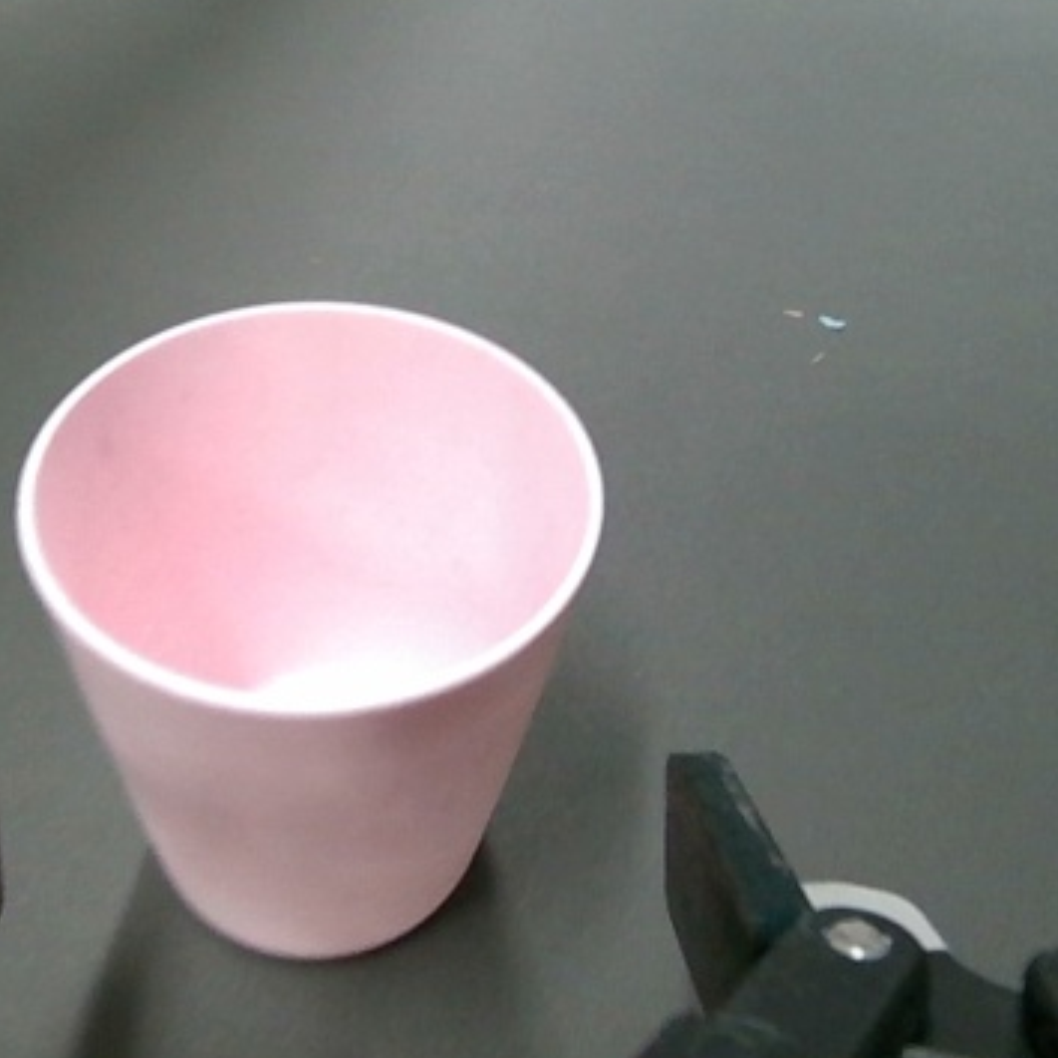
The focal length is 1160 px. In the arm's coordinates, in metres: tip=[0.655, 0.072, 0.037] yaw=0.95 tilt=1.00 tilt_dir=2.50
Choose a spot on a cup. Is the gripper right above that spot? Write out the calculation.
Cup: at (312, 518)
Where the gripper would land: (341, 925)
Gap right in the image ≈ -0.005 m
Gap up in the image ≈ 0.049 m
Image right, in the arm's axes = (cos(yaw), sin(yaw)) = (cos(0.95), sin(0.95)) = (0.582, 0.813)
Image up, in the arm's axes = (-sin(yaw), cos(yaw)) = (-0.813, 0.582)
Move = gap right × image right + gap up × image up = -0.005 × (0.582, 0.813) + 0.049 × (-0.813, 0.582) = (-0.043, 0.024) m
New position = tip + move = (0.655, 0.072) + (-0.043, 0.024) = (0.612, 0.096) m
Distance to move = √((-0.043)² + 0.024²) = 0.049 m
Lined up (within 0.02 m)? 0.049 ≥ 0.02, so no
